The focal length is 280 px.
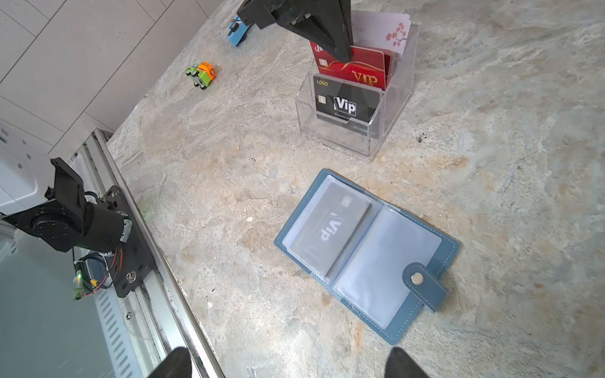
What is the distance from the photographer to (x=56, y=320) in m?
0.415

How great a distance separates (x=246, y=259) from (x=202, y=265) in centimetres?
6.9

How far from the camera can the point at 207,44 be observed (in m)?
0.557

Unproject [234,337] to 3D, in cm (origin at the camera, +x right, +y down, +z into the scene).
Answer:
(-7.8, 15.9, 30.1)

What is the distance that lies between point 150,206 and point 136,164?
0.366 feet

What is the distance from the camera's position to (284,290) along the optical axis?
302 mm

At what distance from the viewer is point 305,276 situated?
0.299 metres

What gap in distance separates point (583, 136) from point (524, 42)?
0.369 feet

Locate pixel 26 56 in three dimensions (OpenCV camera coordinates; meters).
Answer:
(-0.509, -0.228, 0.486)

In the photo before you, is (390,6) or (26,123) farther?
(26,123)

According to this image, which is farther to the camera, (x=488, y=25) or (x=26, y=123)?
(x=26, y=123)

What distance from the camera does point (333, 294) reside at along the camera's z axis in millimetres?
276

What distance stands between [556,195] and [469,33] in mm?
194

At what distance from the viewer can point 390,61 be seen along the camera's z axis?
0.287 meters

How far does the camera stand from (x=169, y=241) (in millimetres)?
394

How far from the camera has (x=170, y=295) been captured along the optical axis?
35.4cm

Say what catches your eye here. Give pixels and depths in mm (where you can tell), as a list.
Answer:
- clear acrylic stand (388, 119)
- red credit card (354, 69): 316 mm
